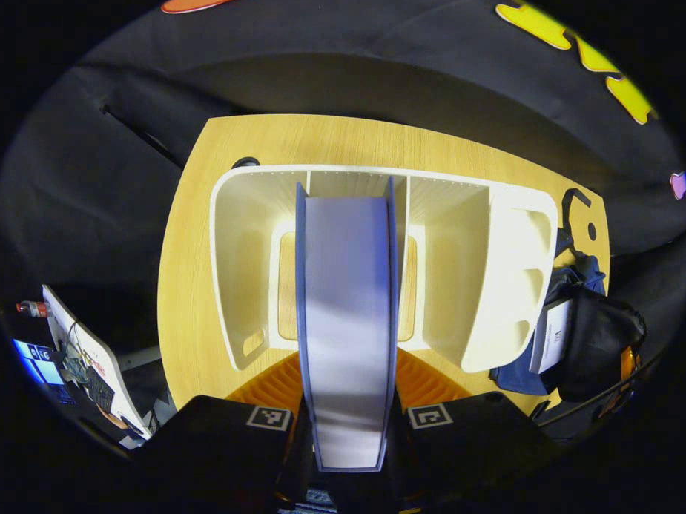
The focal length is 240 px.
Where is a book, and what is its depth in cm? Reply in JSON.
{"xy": [345, 314], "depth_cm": 10.3}
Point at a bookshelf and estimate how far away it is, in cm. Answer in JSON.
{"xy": [518, 277], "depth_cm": 19.6}
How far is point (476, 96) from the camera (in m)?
0.25
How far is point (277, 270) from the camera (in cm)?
33.4
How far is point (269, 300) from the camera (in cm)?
32.9
